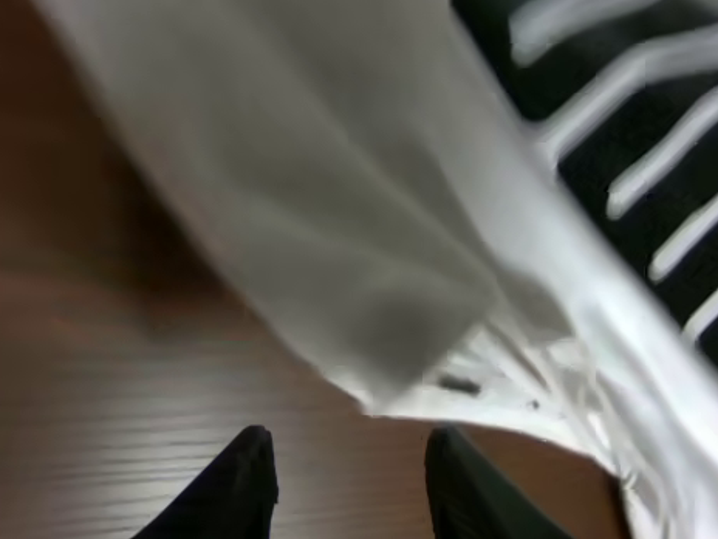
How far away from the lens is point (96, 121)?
0.11 meters

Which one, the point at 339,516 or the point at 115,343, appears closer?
the point at 115,343

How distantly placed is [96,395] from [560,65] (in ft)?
0.50

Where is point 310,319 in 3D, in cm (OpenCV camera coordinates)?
(-1.3, 1.4, 13.6)

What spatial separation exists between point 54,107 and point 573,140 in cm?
13.7

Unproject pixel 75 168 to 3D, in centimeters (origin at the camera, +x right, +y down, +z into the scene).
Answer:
(-6.5, -2.3, 11.4)

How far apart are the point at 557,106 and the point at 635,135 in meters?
0.03

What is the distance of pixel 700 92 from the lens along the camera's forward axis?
0.525 feet

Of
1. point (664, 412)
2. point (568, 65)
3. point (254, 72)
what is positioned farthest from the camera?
point (664, 412)

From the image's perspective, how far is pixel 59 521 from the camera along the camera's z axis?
0.13m

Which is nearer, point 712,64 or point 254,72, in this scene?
point 254,72

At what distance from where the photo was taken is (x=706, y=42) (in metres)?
0.16

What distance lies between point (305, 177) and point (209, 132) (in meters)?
0.03

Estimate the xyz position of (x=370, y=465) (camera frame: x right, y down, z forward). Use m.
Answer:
(0.003, 0.059, 0.150)

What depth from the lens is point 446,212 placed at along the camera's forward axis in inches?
5.60

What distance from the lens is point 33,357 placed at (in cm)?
11.8

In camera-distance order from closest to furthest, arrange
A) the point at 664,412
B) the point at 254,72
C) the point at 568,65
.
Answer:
the point at 254,72, the point at 568,65, the point at 664,412

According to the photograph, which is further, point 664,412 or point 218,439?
point 664,412

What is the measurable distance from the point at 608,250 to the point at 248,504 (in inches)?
5.33

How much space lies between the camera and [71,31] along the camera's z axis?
0.11 m

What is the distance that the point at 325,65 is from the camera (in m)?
0.13

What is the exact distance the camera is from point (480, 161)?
0.14 meters
